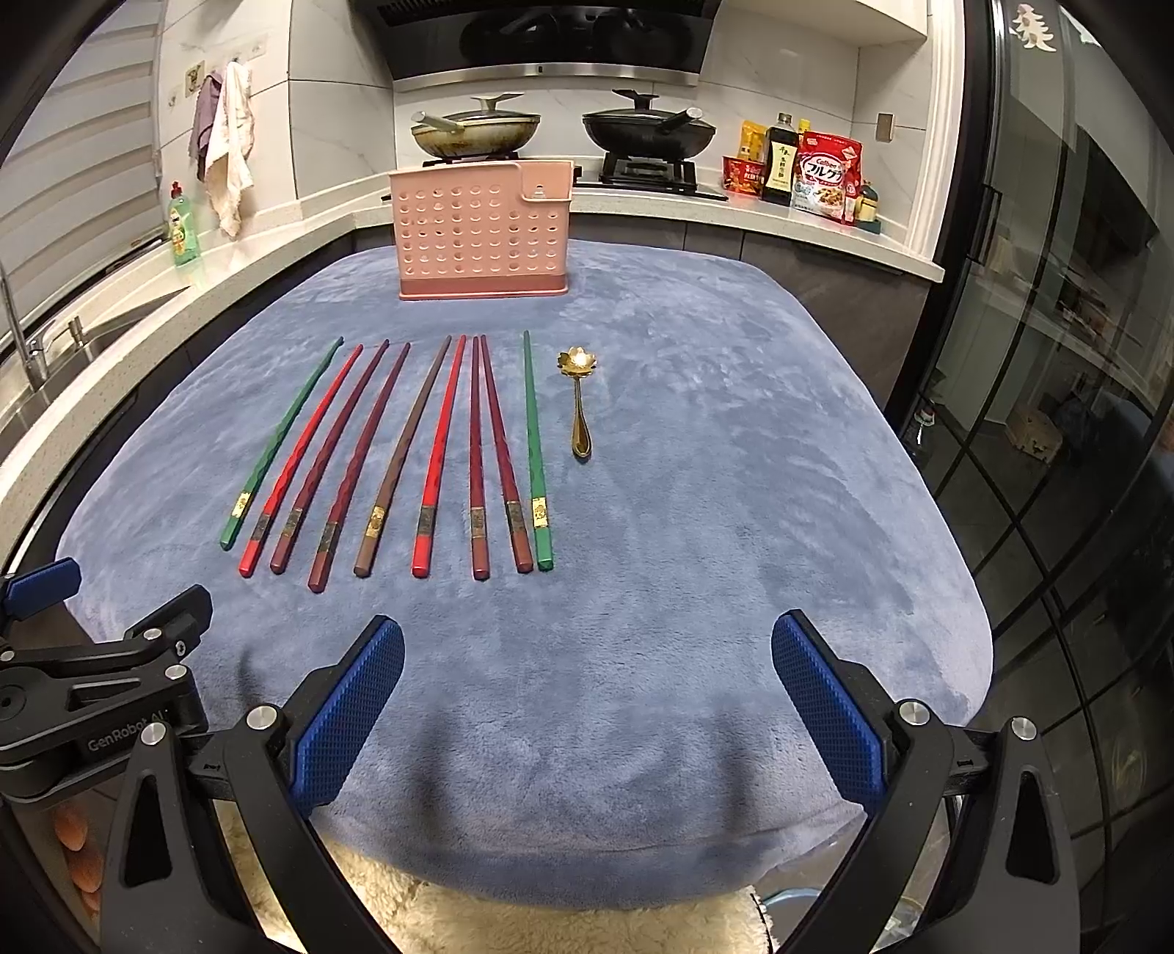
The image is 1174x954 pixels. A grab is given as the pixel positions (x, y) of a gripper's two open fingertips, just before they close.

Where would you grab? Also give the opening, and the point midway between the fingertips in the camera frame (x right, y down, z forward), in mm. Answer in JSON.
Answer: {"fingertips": [[544, 364], [610, 367]], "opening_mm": 49, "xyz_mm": [-9, -96, 331]}

